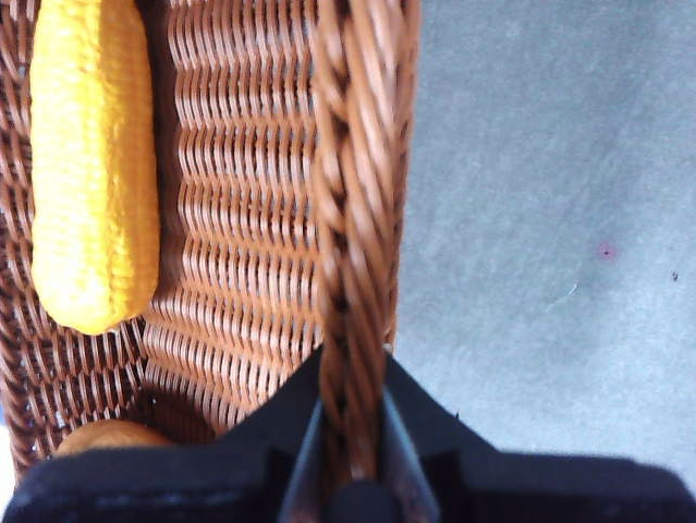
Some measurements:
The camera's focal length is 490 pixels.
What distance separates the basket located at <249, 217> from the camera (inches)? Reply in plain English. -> The range from the camera to the basket located at <249, 217> is 7.2in.
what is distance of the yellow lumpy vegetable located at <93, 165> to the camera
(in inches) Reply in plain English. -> The yellow lumpy vegetable located at <93, 165> is at a depth of 7.3in.
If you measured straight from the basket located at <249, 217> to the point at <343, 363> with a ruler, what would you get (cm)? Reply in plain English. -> distance from the basket located at <249, 217> to the point at <343, 363> is roughly 9.8cm
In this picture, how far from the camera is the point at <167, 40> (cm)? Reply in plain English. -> Measured from the camera, the point at <167, 40> is 19.7cm away.
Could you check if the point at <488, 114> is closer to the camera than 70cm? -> yes
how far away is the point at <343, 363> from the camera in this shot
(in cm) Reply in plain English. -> The point at <343, 363> appears at a camera distance of 10.1cm.
